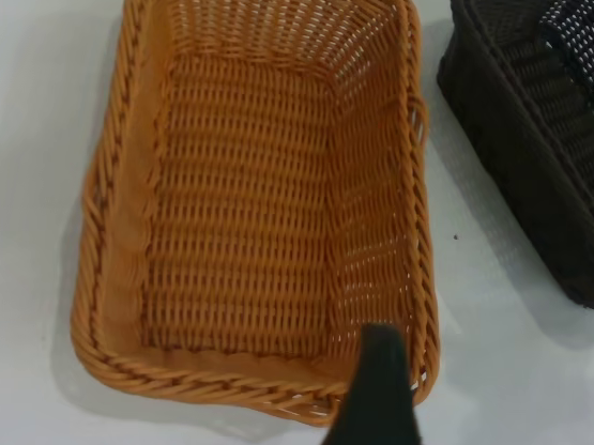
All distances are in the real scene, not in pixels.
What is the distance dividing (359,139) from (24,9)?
0.825 feet

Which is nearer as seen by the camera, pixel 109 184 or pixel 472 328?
pixel 109 184

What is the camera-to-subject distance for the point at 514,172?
0.510 meters

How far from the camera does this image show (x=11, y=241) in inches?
15.95

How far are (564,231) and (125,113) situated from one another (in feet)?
1.052

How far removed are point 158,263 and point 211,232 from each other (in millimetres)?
41

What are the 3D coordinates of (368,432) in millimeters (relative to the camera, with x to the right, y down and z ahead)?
(10, 28, 88)

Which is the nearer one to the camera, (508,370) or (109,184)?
(109,184)

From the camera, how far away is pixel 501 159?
20.43 inches

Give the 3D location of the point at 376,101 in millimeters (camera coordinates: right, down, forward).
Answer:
(55, -85, 457)

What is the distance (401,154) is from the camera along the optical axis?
1.359ft

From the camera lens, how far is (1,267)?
1.303 ft

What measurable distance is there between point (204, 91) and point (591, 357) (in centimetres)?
36.0

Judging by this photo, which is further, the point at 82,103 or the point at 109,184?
the point at 82,103

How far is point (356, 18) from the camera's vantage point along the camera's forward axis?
1.563 ft

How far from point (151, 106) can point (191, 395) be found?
201 mm

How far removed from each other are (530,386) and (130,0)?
0.381m

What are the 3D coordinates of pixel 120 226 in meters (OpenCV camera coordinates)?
(-0.094, 0.002, 0.355)

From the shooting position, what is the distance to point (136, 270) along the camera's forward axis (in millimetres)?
402

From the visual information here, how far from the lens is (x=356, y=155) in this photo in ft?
1.518

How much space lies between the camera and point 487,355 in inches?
18.97
